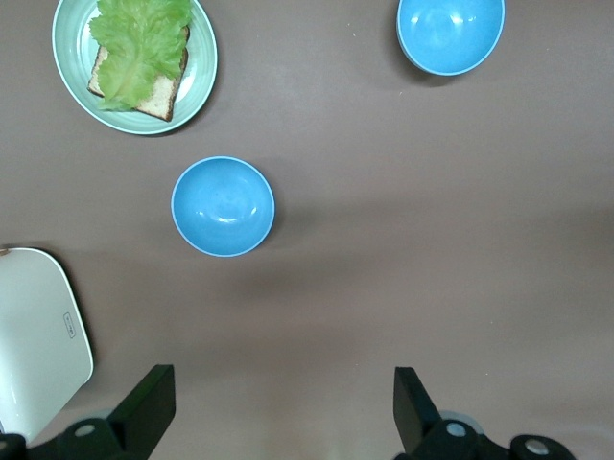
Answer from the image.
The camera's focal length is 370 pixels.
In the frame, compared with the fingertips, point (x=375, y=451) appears lower.
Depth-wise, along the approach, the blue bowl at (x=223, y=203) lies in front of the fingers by 361 mm.
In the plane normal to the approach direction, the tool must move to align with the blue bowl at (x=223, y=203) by 111 mm left and 73 mm up.
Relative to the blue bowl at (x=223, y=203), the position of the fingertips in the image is lower.
